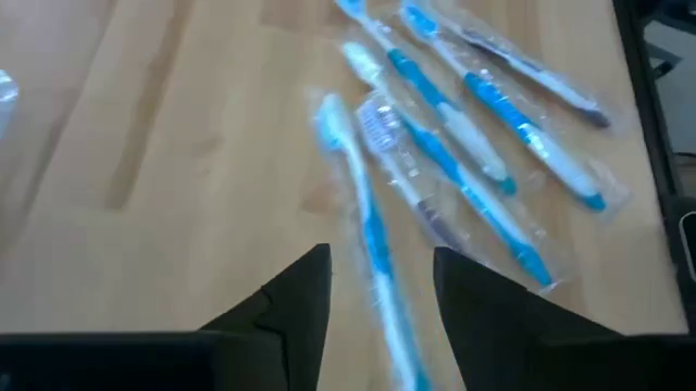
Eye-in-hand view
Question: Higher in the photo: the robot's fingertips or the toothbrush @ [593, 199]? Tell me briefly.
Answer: The toothbrush @ [593, 199] is higher in the photo.

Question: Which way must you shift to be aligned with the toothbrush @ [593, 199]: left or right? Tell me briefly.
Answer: right

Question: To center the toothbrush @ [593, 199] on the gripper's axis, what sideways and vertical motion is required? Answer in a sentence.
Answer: Move 0.179 metres to the right and 0.038 metres down.

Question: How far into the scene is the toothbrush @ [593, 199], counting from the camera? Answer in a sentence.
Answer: It's about 0.273 metres away.

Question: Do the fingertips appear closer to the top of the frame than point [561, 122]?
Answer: No.

